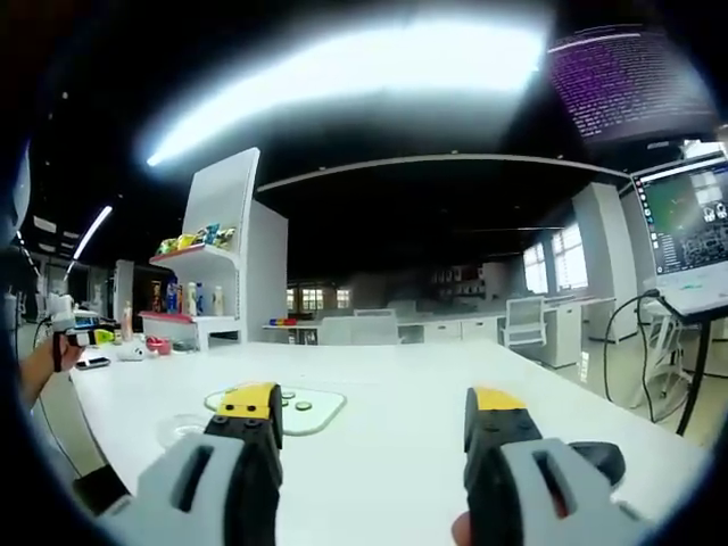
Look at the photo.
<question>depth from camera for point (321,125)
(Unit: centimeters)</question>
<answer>Its depth is about 226.2 centimeters.</answer>
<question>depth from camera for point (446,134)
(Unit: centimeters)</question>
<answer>Its depth is about 241.9 centimeters.</answer>
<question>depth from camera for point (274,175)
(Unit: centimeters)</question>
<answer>Its depth is about 304.1 centimeters.</answer>
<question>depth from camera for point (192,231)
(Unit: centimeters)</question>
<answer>Its depth is about 137.3 centimeters.</answer>
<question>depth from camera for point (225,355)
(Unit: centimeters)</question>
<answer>Its depth is about 85.8 centimeters.</answer>
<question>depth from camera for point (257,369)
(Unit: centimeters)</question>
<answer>Its depth is about 69.1 centimeters.</answer>
